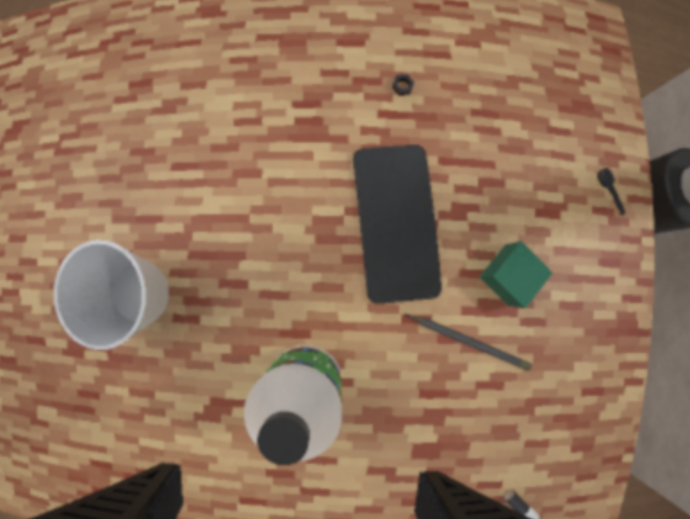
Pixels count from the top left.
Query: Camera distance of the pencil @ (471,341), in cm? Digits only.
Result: 40.2
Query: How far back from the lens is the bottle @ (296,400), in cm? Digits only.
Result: 26.6
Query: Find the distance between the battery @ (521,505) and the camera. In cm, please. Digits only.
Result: 38.8
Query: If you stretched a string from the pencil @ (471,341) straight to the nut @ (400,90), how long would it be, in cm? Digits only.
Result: 24.5
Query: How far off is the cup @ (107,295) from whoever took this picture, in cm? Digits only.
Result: 39.6
